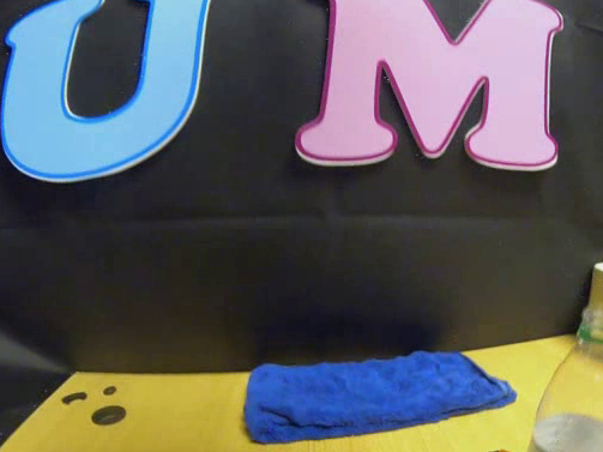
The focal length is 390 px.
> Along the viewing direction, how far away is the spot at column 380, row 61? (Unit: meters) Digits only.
0.394
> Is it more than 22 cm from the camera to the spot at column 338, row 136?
yes
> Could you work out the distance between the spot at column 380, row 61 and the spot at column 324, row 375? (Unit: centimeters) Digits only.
45.0
